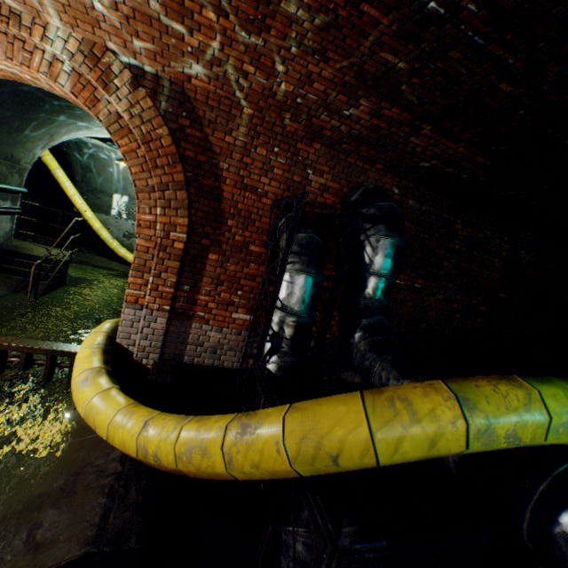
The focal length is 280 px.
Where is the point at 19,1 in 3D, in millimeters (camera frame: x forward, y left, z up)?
(2900, 2696, 2887)

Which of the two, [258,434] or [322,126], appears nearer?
[258,434]

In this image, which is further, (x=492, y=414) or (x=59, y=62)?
(x=59, y=62)

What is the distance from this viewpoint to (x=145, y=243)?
3977 millimetres

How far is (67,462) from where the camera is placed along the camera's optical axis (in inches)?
119

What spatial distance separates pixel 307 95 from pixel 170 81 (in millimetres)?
1760

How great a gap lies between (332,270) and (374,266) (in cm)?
124

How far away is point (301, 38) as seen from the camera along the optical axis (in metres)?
2.66

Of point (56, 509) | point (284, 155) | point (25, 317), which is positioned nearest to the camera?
point (56, 509)

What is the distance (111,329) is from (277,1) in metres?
4.43

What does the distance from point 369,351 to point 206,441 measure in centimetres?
197

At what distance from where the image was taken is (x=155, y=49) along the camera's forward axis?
3.16m

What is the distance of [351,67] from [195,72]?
1833mm

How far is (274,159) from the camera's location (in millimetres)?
4184

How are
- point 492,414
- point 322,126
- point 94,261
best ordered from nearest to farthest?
1. point 492,414
2. point 322,126
3. point 94,261

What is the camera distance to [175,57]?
127 inches

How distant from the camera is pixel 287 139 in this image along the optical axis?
418cm

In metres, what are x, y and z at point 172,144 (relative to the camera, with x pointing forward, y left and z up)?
(3.65, 1.43, 1.80)

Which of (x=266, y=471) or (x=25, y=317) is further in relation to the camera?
(x=25, y=317)

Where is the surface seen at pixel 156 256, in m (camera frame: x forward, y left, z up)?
(3.91, 1.75, 0.37)

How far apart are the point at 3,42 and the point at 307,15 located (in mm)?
3390

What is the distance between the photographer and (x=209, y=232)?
4133 mm

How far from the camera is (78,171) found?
1161 centimetres
